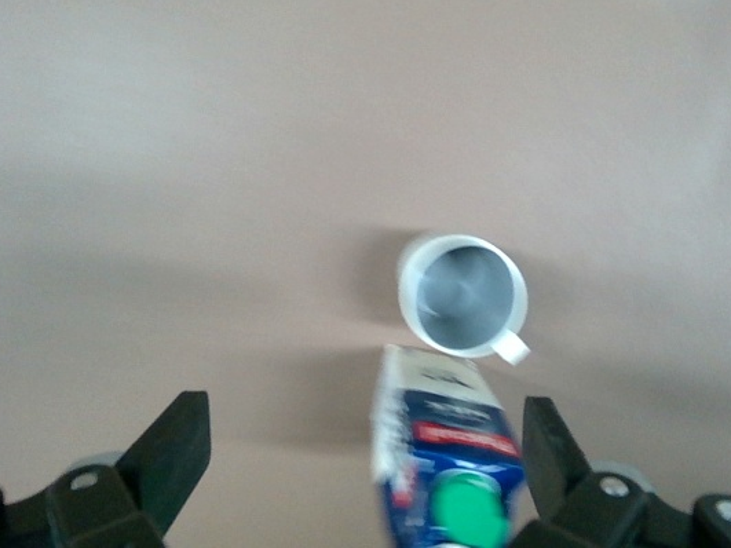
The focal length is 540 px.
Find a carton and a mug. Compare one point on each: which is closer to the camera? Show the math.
Carton: pixel (445, 467), depth ≈ 27.8 cm
Mug: pixel (464, 295), depth ≈ 45.5 cm
Comparison: 27.8 < 45.5
Closer to the camera: carton
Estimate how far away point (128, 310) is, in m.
0.444
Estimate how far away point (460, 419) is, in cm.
32.5
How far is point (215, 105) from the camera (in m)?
0.438
